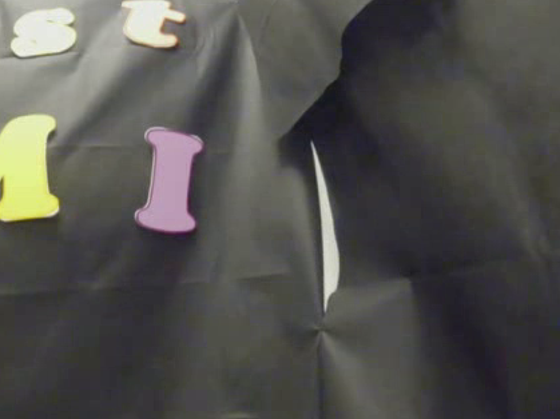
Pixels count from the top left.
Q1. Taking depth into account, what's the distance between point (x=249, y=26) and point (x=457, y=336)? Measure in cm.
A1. roughly 112.2 centimetres

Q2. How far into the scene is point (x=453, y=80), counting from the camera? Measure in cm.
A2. roughly 54.1 centimetres

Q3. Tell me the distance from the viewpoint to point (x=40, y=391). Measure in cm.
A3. roughly 84.1 centimetres

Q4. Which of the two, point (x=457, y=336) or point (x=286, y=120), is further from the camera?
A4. point (x=286, y=120)

